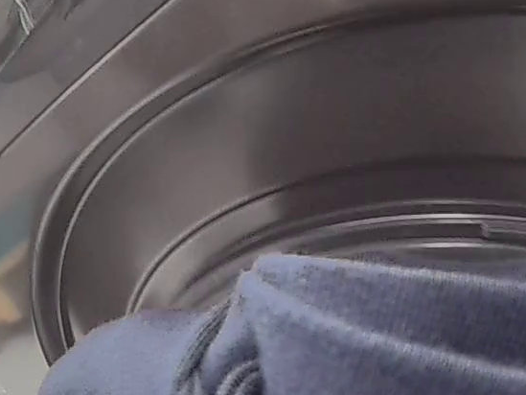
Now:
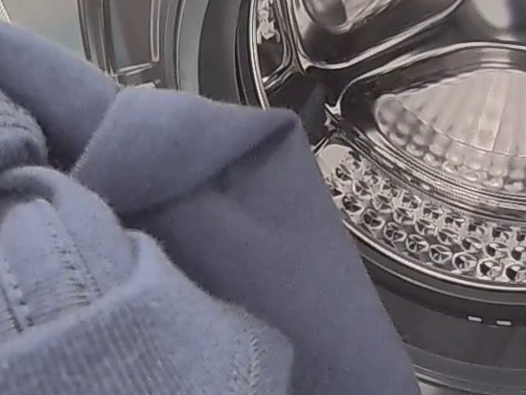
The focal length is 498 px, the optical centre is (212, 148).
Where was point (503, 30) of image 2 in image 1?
hidden
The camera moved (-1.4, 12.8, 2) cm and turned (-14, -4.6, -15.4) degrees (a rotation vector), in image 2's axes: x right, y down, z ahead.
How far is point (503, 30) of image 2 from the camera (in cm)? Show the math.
Match in image 1: hidden, so can't triangulate
Depth by eye ≈ 41.9 cm
